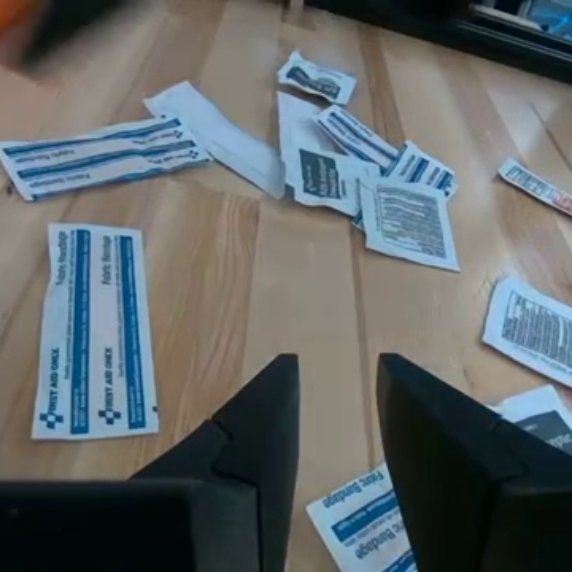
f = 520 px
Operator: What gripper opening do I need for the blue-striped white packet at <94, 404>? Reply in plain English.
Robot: The estimated width of the blue-striped white packet at <94, 404> is 34mm.
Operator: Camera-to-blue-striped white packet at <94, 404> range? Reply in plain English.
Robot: The blue-striped white packet at <94, 404> sits 154mm from the camera.
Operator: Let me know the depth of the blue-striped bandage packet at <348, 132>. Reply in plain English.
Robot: The camera is separated from the blue-striped bandage packet at <348, 132> by 298mm.
